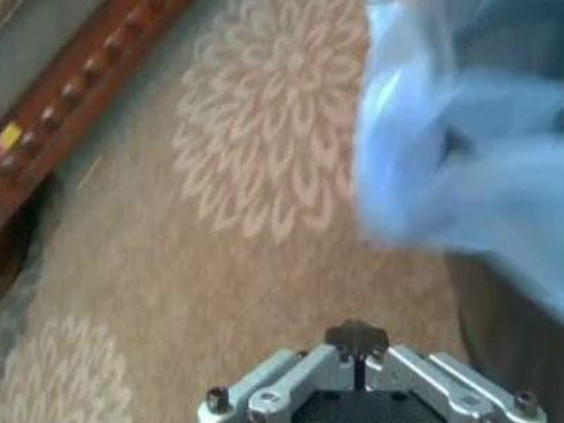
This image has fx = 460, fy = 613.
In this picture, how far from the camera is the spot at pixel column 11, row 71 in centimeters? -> 65.9 cm
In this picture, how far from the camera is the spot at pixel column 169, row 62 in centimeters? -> 84.2 cm
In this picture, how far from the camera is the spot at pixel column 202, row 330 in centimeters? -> 59.3 cm
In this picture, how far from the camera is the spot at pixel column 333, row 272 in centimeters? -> 53.3 cm
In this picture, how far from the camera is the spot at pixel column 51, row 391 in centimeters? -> 67.8 cm
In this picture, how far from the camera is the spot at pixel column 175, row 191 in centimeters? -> 71.3 cm
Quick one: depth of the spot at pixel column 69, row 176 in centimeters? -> 85.7 cm
